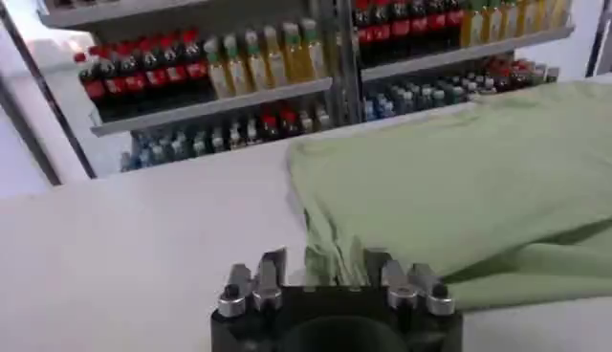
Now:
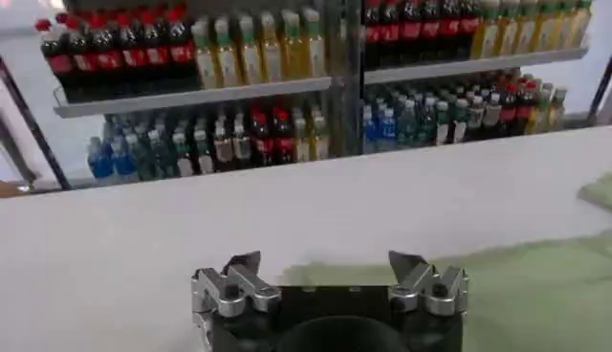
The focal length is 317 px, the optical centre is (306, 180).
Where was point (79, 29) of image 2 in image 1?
[109, 57]
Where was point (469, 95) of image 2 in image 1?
[464, 82]
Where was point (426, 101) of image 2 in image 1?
[422, 92]
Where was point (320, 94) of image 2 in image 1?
[324, 95]
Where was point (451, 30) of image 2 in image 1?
[439, 23]
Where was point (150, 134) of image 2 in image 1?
[173, 145]
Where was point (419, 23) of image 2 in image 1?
[408, 20]
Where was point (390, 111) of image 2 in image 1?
[390, 104]
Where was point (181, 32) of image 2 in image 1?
[195, 50]
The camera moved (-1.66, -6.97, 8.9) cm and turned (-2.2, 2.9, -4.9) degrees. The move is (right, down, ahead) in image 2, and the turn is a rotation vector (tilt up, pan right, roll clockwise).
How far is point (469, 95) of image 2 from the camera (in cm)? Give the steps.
In image 1: (464, 82)
Lens distortion: small
With the camera's turn undone = (464, 82) rotated by (2.2, -2.9, 4.9) degrees = (454, 84)
Parallax in x = 454 − 469 = -15 px
Pixels from centre = 454 − 306 = 148 px
Depth = (focal length × move right − pixels from centre × move ahead) / parallax = (317 × (-1.66) − 148 × 8.9) / (-15) = (-526.22 − 1317.2) / (-15) = -1843.42 / (-15) = 122.9 cm
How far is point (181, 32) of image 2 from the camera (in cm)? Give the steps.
In image 1: (195, 50)
Lens distortion: small
With the camera's turn undone = (195, 50) rotated by (2.2, -2.9, 4.9) degrees = (187, 23)
Parallax in y = 23 − 32 = -9 px, too small to triangulate
Depth by eye ≈ 95.9 cm
